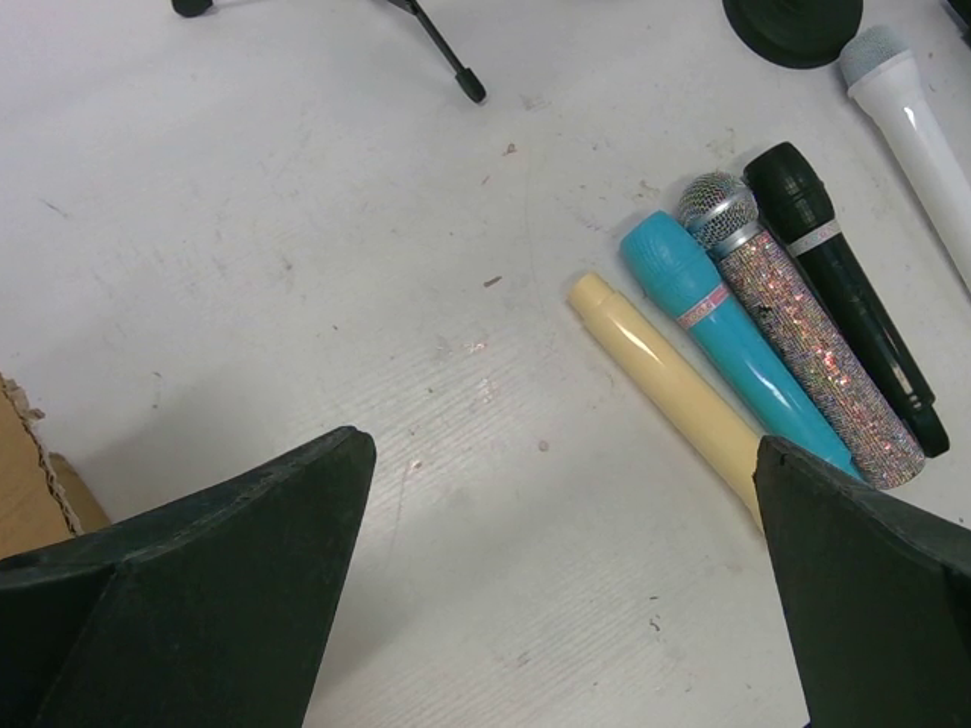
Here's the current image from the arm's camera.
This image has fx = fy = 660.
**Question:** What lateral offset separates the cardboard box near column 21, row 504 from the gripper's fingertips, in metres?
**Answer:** left by 0.184 metres

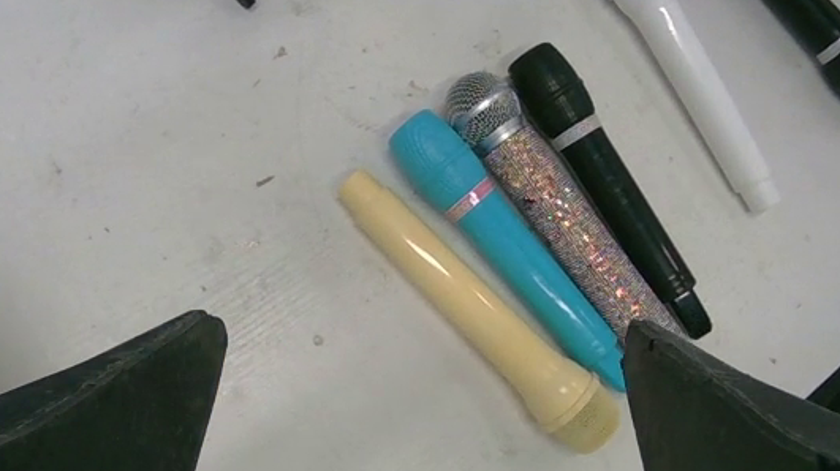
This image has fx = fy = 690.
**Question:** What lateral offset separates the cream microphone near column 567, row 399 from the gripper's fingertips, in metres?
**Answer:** right by 0.080 metres

